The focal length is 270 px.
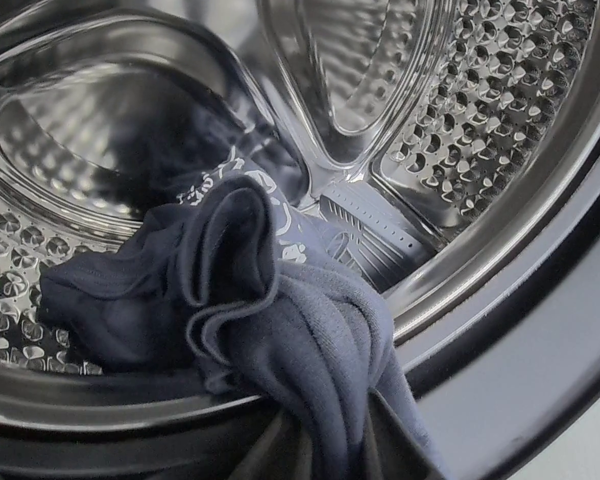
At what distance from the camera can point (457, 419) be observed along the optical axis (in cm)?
8.2

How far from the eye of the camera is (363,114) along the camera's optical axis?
0.30 m

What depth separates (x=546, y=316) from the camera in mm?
84

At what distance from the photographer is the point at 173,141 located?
235 millimetres

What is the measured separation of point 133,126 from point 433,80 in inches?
12.67

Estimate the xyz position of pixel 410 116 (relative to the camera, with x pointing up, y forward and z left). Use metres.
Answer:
(0.153, 0.290, -0.132)

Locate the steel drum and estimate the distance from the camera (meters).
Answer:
(475,62), 0.207 meters

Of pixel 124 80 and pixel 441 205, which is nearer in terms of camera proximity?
pixel 124 80

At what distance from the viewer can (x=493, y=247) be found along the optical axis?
0.11m

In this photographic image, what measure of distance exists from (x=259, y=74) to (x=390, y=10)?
6.43 inches

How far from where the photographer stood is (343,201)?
272 mm

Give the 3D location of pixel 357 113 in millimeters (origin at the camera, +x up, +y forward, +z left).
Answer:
(151, 293, -65)

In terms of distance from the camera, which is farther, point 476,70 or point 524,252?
point 476,70

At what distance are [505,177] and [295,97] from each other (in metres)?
0.21

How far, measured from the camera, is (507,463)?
0.06m

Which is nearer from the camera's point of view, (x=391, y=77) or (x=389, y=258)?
(x=389, y=258)

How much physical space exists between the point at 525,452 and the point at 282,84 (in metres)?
0.30

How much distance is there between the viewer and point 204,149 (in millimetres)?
252
